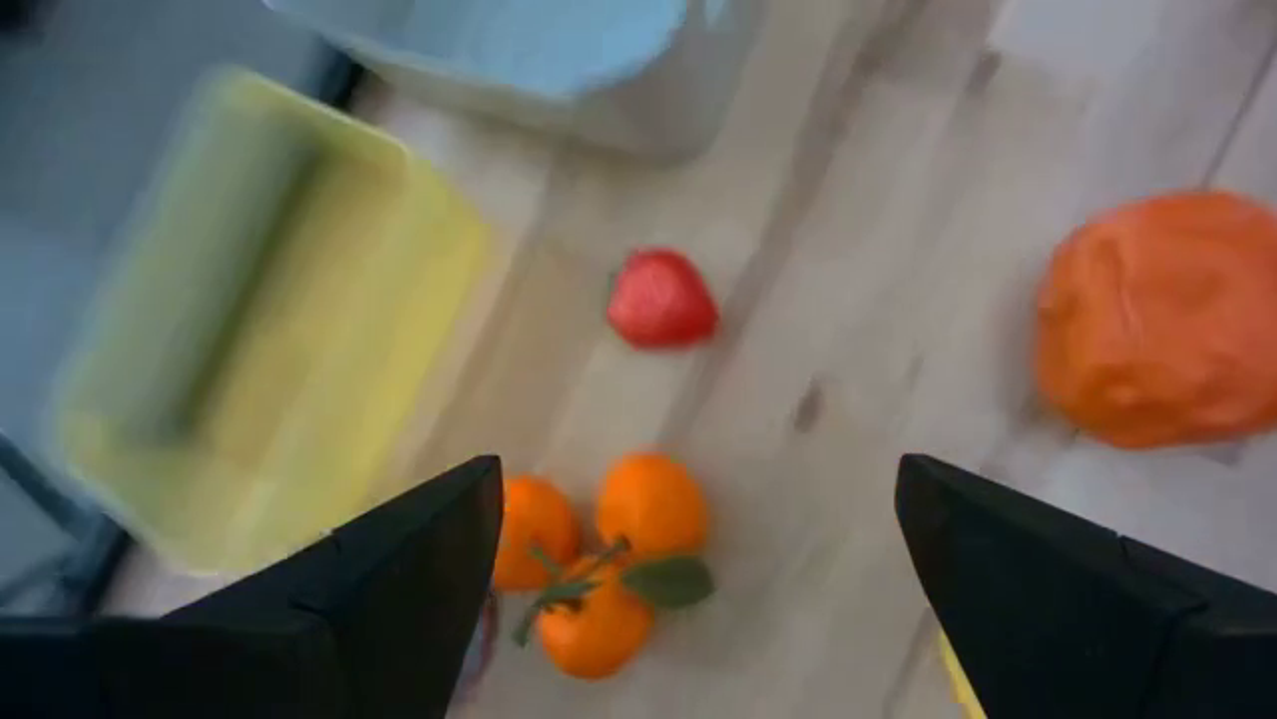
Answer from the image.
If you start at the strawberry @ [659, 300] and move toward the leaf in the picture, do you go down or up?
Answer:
down
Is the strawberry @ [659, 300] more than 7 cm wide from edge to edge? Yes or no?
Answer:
No
